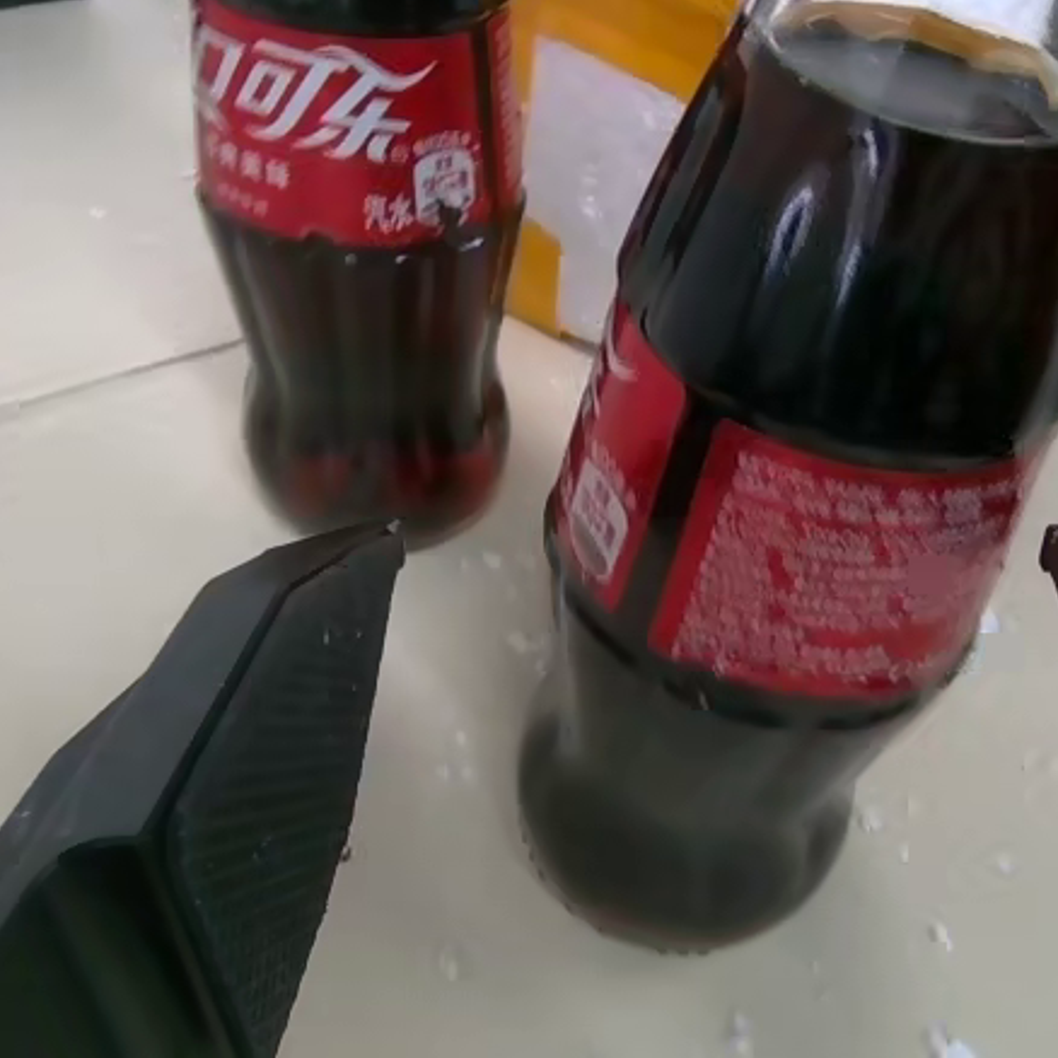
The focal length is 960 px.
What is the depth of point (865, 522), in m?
0.093
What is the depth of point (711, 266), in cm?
9.1
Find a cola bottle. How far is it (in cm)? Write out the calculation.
Location: (361, 199)
Opposite edges: (208, 225), (519, 211)
Apparent size = sqrt((519 - 208)**2 + (225 - 211)**2) = 311 px
True size ~ 5.4 cm
Distance = focal length * true size / apparent size = 960 * 5.4 / 311 = 16.7 cm
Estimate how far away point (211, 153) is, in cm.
15.6
